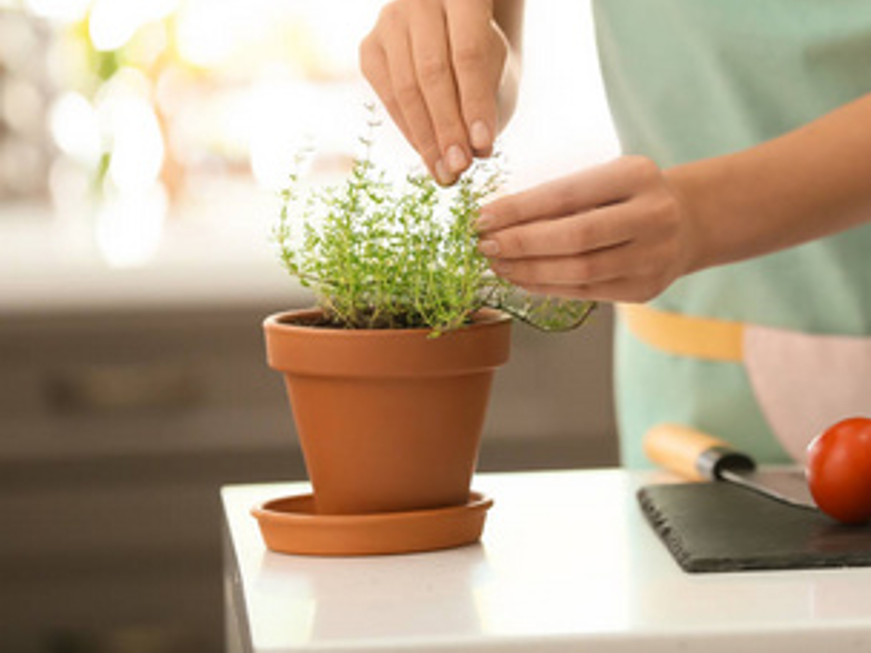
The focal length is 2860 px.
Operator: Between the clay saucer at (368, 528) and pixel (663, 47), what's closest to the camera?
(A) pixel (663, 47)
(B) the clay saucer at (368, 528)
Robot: B
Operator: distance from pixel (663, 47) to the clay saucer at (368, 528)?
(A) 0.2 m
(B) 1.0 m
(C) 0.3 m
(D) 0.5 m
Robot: D
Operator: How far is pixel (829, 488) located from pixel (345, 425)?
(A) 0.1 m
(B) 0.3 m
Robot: B
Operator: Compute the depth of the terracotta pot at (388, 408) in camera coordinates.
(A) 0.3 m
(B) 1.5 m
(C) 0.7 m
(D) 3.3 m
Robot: B
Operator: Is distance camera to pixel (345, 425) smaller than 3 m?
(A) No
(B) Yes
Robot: B
